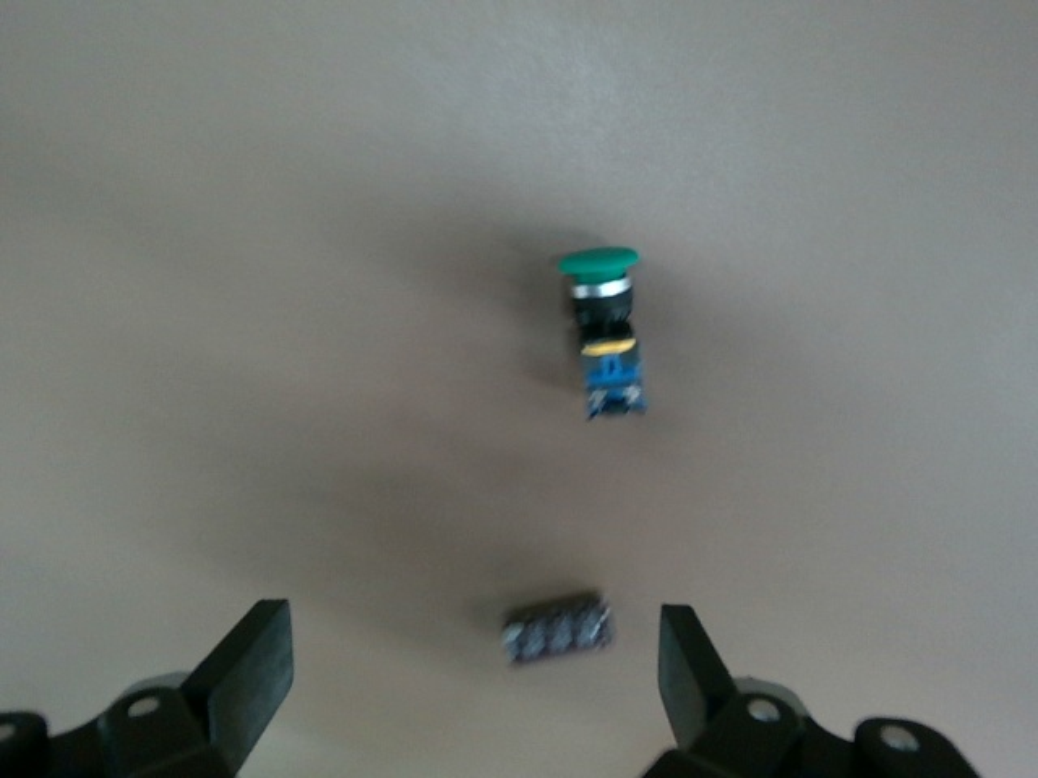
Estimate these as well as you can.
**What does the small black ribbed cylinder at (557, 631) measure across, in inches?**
1.3 in

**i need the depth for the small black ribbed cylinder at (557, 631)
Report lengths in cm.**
36.9 cm

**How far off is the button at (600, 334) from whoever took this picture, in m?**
0.301 m

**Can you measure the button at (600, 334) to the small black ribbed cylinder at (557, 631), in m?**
0.183 m

